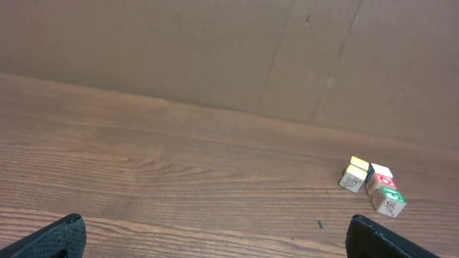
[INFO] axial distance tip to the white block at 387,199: 22.8 cm
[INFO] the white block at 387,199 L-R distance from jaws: right by 26.5 cm
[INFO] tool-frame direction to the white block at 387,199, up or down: down
